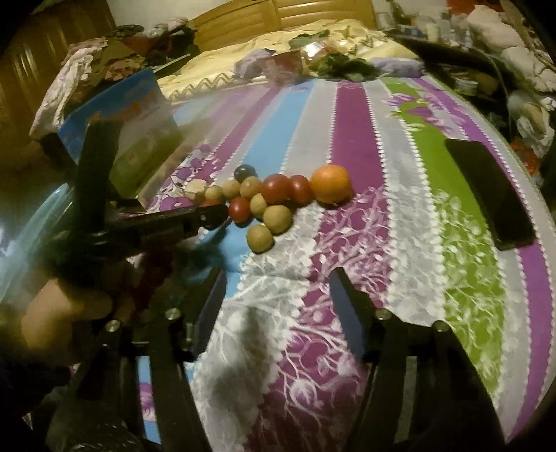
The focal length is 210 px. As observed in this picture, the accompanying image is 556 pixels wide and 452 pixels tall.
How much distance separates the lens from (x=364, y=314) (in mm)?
76

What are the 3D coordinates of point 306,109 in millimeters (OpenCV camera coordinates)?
(61, -209, 359)

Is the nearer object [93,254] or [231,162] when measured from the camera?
[93,254]

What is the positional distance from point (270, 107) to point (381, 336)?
1.496 ft

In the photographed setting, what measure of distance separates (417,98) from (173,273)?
19.05 inches

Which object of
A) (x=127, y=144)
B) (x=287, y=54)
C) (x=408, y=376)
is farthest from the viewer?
(x=287, y=54)

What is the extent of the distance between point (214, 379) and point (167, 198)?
0.755ft

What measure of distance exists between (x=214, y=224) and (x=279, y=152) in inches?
5.45

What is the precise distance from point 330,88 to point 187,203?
1.329ft

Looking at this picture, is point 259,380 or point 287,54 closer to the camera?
point 259,380

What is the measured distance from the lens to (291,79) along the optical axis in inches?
19.45

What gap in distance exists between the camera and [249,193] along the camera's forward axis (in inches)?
8.82

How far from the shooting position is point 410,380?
0.09 m

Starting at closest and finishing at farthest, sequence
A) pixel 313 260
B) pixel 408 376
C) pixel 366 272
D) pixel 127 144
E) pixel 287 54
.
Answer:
1. pixel 408 376
2. pixel 366 272
3. pixel 313 260
4. pixel 127 144
5. pixel 287 54

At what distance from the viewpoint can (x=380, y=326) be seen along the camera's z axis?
0.07 meters

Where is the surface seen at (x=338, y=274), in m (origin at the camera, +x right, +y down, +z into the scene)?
(0.034, 0.029, 0.108)

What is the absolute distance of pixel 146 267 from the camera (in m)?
0.22

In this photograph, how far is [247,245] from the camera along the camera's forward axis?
7.86 inches

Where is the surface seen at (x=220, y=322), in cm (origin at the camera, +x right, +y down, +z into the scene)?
(-4.1, 7.8, 14.8)

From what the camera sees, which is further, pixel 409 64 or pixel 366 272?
pixel 409 64

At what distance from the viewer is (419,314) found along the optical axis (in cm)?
11.3

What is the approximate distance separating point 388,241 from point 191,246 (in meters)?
0.19

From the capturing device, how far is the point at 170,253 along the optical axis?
0.22m
